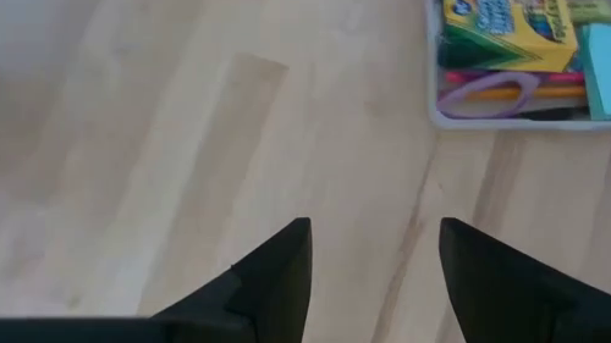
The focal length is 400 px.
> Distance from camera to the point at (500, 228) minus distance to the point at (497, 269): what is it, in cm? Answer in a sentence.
The point at (500, 228) is farther by 23.1 cm.
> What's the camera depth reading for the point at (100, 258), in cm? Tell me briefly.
Roughly 34.1 cm from the viewpoint.
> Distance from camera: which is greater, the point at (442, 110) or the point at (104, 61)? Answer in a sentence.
The farther one is the point at (104, 61).
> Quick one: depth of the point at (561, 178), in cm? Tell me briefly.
Looks like 30.1 cm.
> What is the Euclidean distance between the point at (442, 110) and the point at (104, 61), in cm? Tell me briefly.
approx 30.0 cm
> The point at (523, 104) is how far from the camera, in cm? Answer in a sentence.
It's roughly 30.5 cm from the lens.
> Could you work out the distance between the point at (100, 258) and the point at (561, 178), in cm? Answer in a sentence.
The distance is about 38.3 cm.
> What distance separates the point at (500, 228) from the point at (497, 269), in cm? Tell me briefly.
26.1 cm
